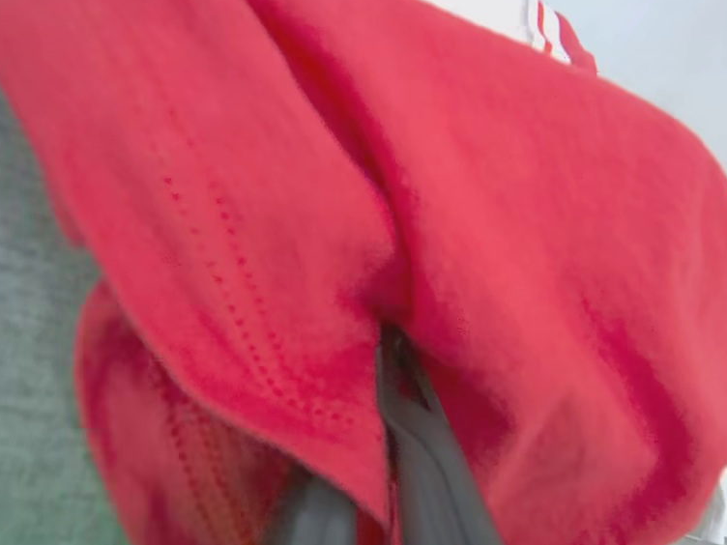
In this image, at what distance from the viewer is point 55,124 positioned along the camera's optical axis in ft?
0.21

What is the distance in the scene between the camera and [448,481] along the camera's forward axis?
6.3 cm

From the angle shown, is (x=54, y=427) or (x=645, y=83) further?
(x=645, y=83)

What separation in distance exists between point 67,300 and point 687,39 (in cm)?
73.4

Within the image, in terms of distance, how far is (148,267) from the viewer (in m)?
0.07

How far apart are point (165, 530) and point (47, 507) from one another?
16 mm

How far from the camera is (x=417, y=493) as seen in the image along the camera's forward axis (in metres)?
0.06

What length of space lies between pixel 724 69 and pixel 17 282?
31.91 inches

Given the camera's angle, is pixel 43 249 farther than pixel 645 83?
No

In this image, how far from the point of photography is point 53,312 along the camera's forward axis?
0.218 feet

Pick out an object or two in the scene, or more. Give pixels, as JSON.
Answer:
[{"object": "garment", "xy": [518, 174]}]

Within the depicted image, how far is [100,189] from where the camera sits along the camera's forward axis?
0.212ft

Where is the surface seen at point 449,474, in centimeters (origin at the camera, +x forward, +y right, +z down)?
(6.4, 1.1, 2.7)

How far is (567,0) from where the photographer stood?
1.717 feet

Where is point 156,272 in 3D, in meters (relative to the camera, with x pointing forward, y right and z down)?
(0.067, -0.029, 0.000)

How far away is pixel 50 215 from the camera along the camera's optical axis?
69mm
